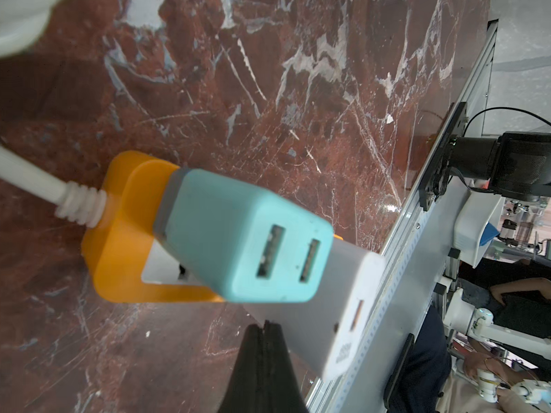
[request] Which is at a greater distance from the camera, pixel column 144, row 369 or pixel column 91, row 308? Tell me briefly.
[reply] It's pixel column 144, row 369.
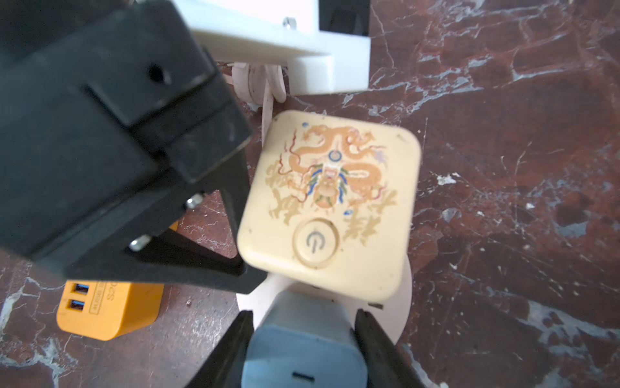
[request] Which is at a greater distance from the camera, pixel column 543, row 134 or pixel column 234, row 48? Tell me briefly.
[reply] It's pixel column 543, row 134.
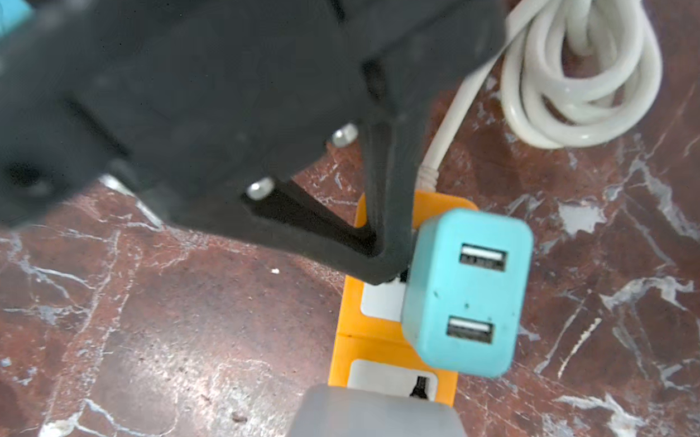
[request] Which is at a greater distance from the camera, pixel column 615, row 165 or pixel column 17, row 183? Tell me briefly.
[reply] It's pixel column 615, row 165.
